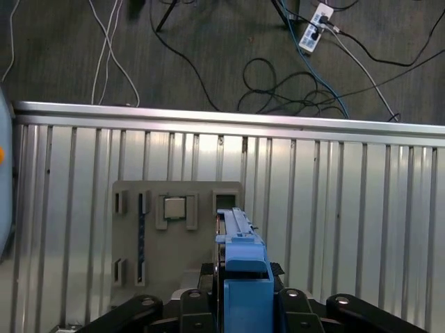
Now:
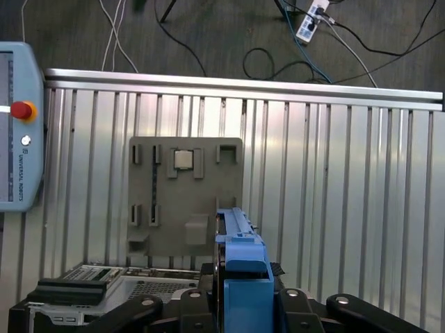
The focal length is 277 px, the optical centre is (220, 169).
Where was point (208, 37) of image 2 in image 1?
[207, 47]
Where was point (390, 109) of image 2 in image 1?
[411, 147]
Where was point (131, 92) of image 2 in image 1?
[115, 129]
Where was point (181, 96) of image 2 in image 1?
[172, 132]
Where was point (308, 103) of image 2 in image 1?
[317, 140]
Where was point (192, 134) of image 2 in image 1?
[186, 178]
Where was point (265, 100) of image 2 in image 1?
[269, 138]
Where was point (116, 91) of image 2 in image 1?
[97, 128]
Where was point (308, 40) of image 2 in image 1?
[311, 50]
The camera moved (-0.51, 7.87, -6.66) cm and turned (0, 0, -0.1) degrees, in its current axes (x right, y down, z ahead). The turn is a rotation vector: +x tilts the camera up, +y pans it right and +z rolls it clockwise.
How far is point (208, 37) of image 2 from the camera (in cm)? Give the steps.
Same point in image 1: (207, 47)
Lens distortion: small
With the camera's turn undone = (207, 47) rotated by (0, 0, 0.1) degrees = (207, 47)
Shift in y = 47 - 37 = 10 px
Pixels from centre = 47 - 169 = -122 px
Depth = (focal length × move down - pixels from centre × move ahead) / shift = (277 × 7.87 - (-122) × (-6.66)) / 10 = (2179.99 - 812.52) / 10 = 1367.47 / 10 = 136.7 cm
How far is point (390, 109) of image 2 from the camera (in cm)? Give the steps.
Same point in image 1: (411, 147)
Lens distortion: small
With the camera's turn undone = (411, 147) rotated by (0, 0, 0.1) degrees = (411, 147)
Shift in y = 147 - 109 = 38 px
Pixels from centre = 147 - 169 = -22 px
Depth = (focal length × move down - pixels from centre × move ahead) / shift = (277 × 7.87 - (-22) × (-6.66)) / 38 = (2179.99 - 146.52) / 38 = 2033.47 / 38 = 53.5 cm
